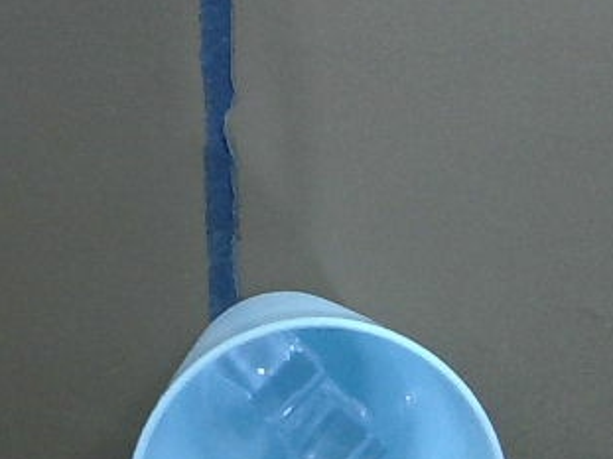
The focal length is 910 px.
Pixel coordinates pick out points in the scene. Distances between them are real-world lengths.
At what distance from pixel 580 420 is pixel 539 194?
0.068 meters

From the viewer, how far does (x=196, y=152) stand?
26.2 cm

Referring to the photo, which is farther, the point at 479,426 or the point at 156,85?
the point at 156,85

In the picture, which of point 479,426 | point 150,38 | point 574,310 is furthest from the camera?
point 574,310

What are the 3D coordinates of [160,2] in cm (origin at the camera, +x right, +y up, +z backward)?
(-4.2, 6.5, -25.6)

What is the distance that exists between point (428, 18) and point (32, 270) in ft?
0.448

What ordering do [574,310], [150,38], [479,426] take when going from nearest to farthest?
[479,426] → [150,38] → [574,310]

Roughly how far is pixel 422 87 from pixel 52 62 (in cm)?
10.8

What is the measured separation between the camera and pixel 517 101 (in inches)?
10.59

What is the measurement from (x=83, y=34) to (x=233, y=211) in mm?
67

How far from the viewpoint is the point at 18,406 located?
0.267 m

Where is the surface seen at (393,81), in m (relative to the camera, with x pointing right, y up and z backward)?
(0.025, 0.043, -0.265)

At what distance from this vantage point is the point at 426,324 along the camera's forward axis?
275 millimetres

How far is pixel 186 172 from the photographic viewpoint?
10.34 inches

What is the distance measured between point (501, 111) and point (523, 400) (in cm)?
8.5

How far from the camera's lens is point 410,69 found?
0.265 meters

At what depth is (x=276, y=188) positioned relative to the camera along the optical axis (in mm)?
266

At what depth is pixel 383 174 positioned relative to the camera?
0.879 ft

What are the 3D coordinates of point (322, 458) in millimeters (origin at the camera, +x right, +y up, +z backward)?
(4, -65, -269)

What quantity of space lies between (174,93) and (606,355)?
14.7 centimetres

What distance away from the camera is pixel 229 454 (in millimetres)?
267

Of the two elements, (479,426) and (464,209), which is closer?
(479,426)

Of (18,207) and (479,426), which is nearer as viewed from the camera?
(479,426)
